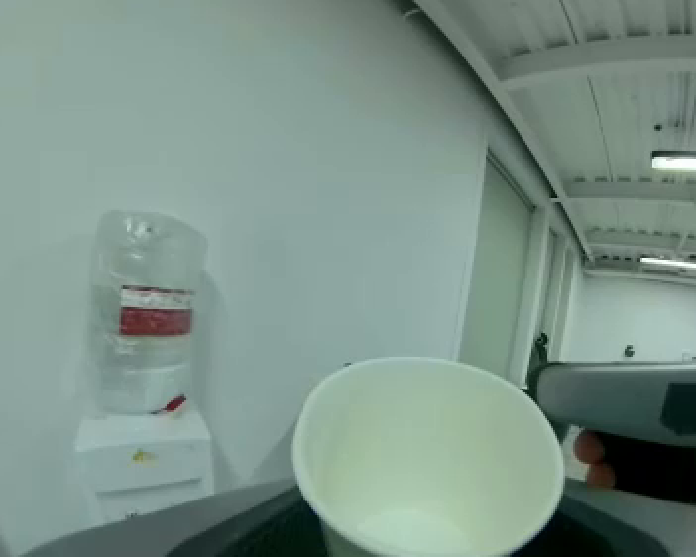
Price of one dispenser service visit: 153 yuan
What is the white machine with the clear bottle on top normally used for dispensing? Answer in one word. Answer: Water
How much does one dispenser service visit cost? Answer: One dispenser service visit costs 153 yuan.
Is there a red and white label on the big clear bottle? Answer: Yes, the big clear bottle has a red and white label.
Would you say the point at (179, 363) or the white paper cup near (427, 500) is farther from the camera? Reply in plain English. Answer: The point at (179, 363).
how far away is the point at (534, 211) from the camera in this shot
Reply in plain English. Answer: Roughly 2.99 metres from the viewpoint.
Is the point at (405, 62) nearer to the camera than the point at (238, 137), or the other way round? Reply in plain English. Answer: That's the point at (238, 137).
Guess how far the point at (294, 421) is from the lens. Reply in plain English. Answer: About 1.08 metres.
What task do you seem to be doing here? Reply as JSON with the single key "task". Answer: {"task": "holding a cup near a water dispenser, probably to fill it with water"}
